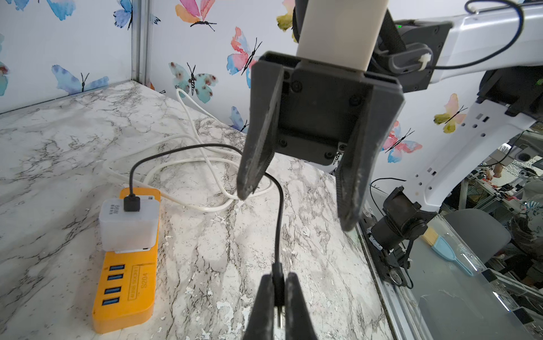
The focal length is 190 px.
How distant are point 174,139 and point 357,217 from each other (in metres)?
0.47

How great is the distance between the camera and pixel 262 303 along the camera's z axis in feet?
0.24

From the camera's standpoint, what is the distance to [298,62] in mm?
122

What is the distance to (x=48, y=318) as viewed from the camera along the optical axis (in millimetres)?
182

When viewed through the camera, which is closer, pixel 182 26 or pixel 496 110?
pixel 496 110

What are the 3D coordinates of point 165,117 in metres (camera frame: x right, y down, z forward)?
(-0.287, -0.136, 0.501)

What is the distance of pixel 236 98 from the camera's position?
640mm

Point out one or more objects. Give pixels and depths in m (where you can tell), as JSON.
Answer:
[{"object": "white charger block", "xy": [125, 227], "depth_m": 0.198}, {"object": "orange power strip", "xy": [125, 294], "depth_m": 0.194}, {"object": "black cord", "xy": [280, 212]}]

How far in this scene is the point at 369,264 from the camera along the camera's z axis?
0.44 metres

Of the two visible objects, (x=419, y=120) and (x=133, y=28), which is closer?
(x=133, y=28)

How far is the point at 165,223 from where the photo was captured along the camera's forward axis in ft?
0.97

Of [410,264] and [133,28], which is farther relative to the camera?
[133,28]

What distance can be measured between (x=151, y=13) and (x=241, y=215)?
583mm

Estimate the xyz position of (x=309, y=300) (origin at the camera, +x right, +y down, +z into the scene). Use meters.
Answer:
(0.058, 0.194, 0.309)

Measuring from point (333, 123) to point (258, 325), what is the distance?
111 mm

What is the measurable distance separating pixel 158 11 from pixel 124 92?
23.1 centimetres

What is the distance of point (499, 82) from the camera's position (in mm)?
291

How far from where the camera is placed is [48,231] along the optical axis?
229 mm
